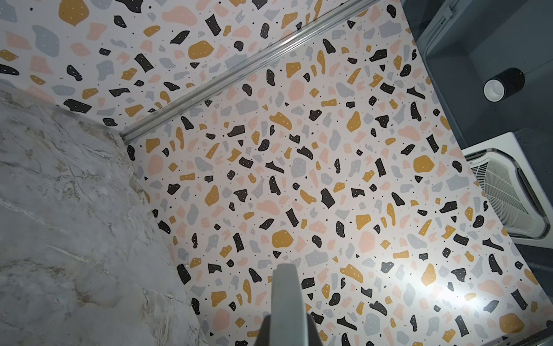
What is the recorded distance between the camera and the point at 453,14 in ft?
7.329

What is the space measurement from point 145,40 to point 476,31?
321.5 cm

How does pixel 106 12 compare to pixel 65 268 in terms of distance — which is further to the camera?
pixel 106 12

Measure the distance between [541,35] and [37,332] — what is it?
331.7 cm

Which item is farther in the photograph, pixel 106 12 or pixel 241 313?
pixel 241 313

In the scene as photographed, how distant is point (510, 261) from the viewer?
0.658 meters

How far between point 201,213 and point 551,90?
304.6 cm

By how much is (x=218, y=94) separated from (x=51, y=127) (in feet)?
1.358

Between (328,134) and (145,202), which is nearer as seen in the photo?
(145,202)

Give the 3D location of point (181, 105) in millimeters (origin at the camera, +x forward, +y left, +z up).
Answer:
(758, 293, 190)

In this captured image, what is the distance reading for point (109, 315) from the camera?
1.323ft

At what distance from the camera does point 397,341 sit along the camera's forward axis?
640mm

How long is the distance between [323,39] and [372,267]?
68.1 cm

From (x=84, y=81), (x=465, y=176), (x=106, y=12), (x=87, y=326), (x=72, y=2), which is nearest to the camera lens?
(x=87, y=326)

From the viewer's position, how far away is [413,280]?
672 millimetres

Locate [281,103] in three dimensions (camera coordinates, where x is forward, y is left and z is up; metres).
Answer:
(0.765, -0.019, 0.202)

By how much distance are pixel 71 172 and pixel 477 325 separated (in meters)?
1.106

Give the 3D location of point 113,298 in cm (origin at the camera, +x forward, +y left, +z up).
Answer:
(42.7, 30.5, -22.1)

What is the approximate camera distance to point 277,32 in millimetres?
712

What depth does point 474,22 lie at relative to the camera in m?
2.420

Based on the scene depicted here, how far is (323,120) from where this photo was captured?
75.6 centimetres

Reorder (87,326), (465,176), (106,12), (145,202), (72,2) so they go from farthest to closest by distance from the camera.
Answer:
(465,176) → (145,202) → (106,12) → (72,2) → (87,326)

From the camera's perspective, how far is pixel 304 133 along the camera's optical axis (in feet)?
2.477
